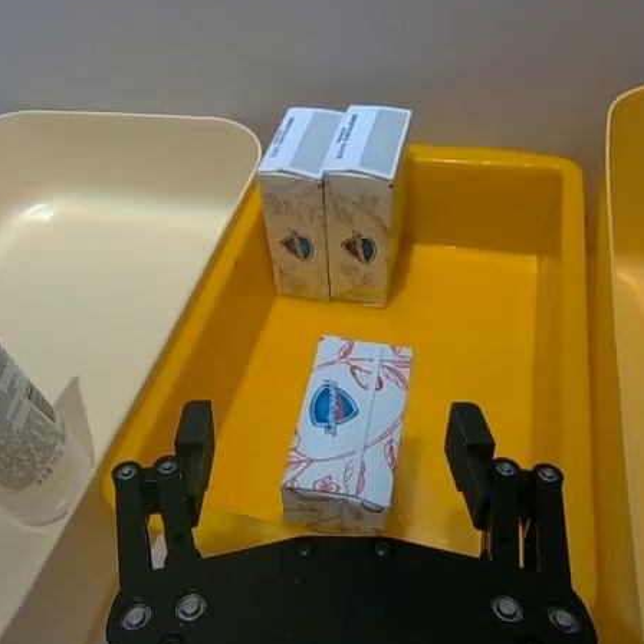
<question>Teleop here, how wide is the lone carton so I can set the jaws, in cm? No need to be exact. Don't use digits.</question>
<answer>three centimetres</answer>
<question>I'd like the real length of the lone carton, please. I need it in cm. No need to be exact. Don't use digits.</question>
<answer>six centimetres</answer>
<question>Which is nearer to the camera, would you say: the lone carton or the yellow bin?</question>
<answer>the lone carton</answer>
